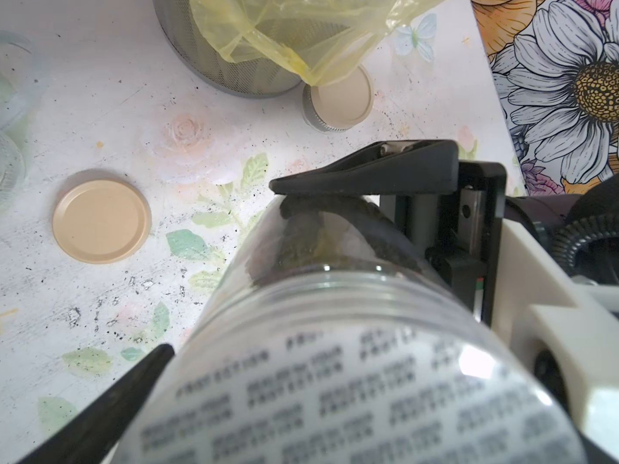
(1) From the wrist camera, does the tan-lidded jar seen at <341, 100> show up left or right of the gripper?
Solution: right
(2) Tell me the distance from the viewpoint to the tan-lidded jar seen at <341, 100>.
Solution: 34.7 cm
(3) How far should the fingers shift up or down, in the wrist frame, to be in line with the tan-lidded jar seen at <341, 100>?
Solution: 2.7 cm up
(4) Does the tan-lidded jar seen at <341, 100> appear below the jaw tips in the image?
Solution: no
